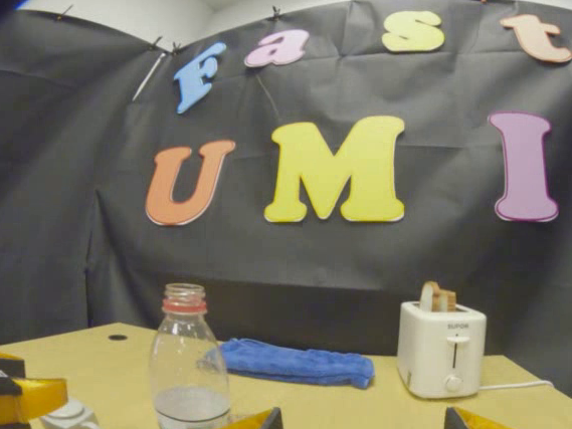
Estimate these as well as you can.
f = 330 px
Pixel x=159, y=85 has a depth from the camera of 141.4 cm.
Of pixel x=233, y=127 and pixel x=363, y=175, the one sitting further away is pixel x=233, y=127.
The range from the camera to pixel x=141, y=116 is 137.4 cm.
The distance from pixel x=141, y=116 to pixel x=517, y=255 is 159.5 cm.
